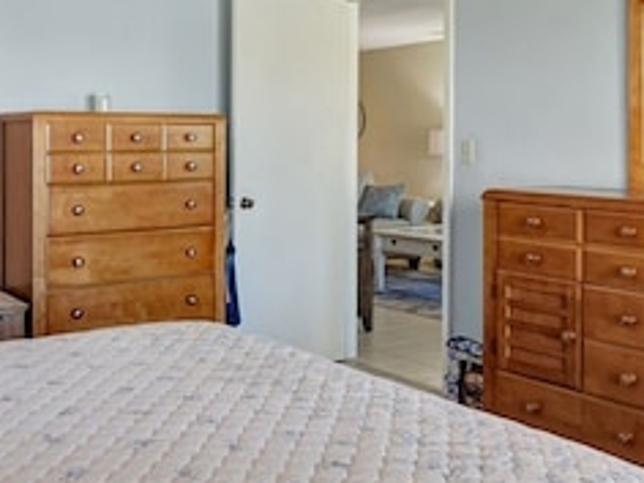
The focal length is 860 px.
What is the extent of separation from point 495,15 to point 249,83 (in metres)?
1.30

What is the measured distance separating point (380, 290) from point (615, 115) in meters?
4.06

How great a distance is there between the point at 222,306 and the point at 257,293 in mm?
492

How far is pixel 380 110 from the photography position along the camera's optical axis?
936 cm

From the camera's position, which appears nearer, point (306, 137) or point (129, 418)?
point (129, 418)

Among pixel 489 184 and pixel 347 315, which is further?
pixel 347 315

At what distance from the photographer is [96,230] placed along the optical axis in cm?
375

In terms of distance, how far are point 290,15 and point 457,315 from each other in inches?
70.9

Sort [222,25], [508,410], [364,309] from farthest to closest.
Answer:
[364,309] → [222,25] → [508,410]

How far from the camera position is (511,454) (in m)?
1.66

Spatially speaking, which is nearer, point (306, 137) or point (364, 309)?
point (306, 137)

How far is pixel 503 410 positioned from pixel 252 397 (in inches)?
71.0

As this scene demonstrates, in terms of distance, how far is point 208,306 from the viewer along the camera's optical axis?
4.14 meters

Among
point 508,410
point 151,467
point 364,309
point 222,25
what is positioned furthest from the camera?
point 364,309

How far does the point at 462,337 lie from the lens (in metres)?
4.20

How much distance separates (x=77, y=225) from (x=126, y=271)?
32 centimetres

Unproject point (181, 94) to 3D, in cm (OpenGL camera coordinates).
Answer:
(-76, 79, -451)

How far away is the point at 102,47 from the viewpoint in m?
4.18

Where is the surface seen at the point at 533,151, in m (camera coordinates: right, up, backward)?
(0.92, 0.41, -3.93)

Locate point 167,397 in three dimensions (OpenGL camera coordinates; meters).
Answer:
(-0.35, -0.34, -1.96)

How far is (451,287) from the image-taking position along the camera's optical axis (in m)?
4.28

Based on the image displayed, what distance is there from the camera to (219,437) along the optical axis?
5.62 feet

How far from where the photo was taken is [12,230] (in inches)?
150
